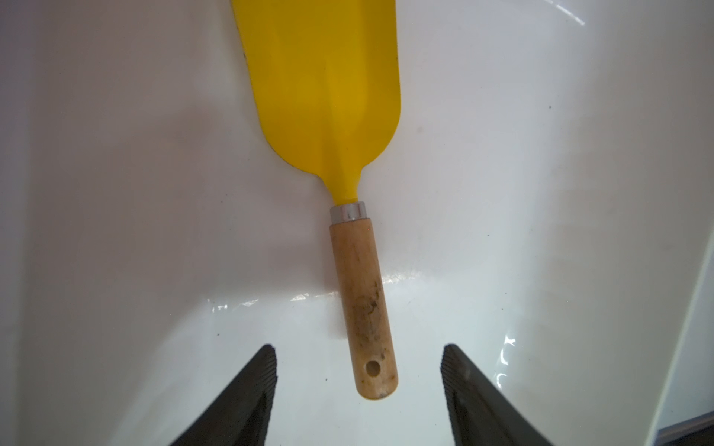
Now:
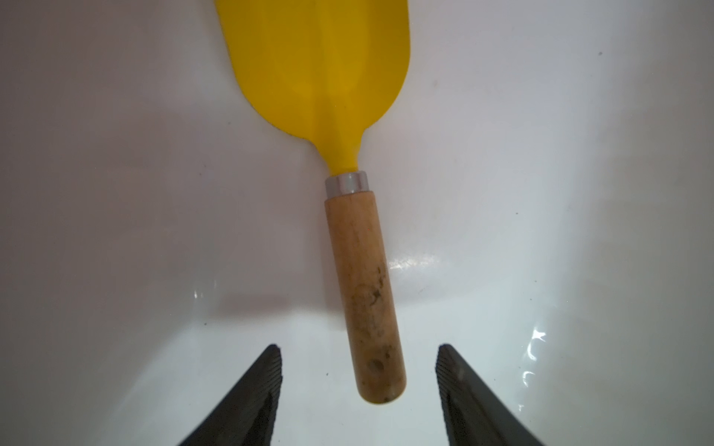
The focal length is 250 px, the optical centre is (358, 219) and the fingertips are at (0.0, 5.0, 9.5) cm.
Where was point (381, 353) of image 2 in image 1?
[378, 355]
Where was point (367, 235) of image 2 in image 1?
[366, 255]
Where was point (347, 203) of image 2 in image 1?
[350, 228]
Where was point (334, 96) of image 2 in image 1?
[339, 141]
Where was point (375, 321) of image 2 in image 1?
[372, 327]
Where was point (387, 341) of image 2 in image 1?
[383, 344]
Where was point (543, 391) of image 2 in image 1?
[514, 392]
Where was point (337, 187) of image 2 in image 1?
[340, 214]
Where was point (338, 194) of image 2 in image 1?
[341, 221]
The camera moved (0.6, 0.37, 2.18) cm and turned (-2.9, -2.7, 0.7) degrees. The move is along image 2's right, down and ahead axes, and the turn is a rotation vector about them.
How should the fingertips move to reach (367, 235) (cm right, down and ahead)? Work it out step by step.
In image 1: (366, 255)
Lens distortion: small
With the camera's turn undone = (366, 255) rotated by (2.9, 2.7, -0.7) degrees = (378, 242)
Shift in x = 378 - 367 = 11 px
Pixels from centre = 378 - 358 = 20 px
Depth = (focal length * move right - pixels from centre * move ahead) / shift = (250 * 0.6 - 20 * 2.18) / 11 = (150 - 43.6) / 11 = 106.4 / 11 = 9.7 cm
Right of the camera = (x - centre x) * depth / focal length = (367 - 358) * 9.7 / 250 = 0.3 cm
Down from the camera = (y - centre y) * depth / focal length = (235 - 219) * 9.7 / 250 = 0.6 cm
Offset = (right, down, depth) - fingertips = (0.3, 0.6, 9.7) - (0.0, 5.0, 9.5) = (0.3, -4.4, 0.2) cm
Would the fingertips close on that exact spot? no
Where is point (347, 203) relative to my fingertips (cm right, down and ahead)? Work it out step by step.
In image 1: (350, 228)
Lens distortion: small
With the camera's turn undone = (350, 228) rotated by (2.9, 2.7, -0.7) degrees = (362, 215)
Shift in x = 362 - 347 = 15 px
Pixels from centre = 362 - 358 = 4 px
Depth = (focal length * move right - pixels from centre * move ahead) / shift = (250 * 0.6 - 4 * 2.18) / 15 = (150 - 8.72) / 15 = 141.28 / 15 = 9.4 cm
Right of the camera = (x - centre x) * depth / focal length = (347 - 358) * 9.4 / 250 = -0.4 cm
Down from the camera = (y - centre y) * depth / focal length = (203 - 219) * 9.4 / 250 = -0.6 cm
Offset = (right, down, depth) - fingertips = (-0.4, -0.6, 9.4) - (0.0, 5.0, 9.5) = (-0.4, -5.6, -0.1) cm
Would the fingertips close on that exact spot? no
